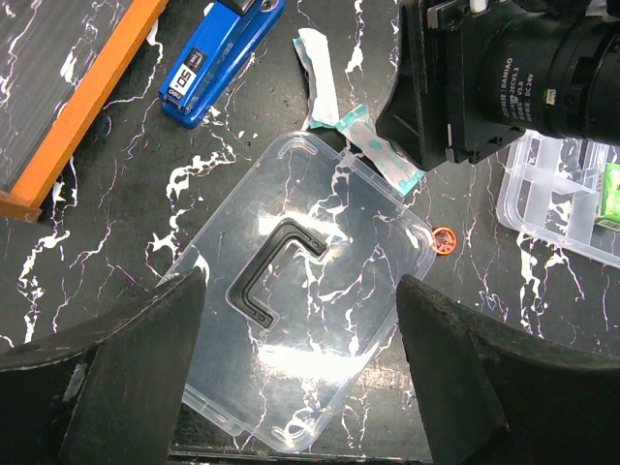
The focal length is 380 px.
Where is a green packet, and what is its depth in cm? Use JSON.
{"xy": [607, 186], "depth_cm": 35.3}
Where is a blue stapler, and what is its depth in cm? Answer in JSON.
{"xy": [233, 28], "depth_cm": 28.3}
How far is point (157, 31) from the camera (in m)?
0.318
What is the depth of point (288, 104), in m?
0.331
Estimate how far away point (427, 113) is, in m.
0.220
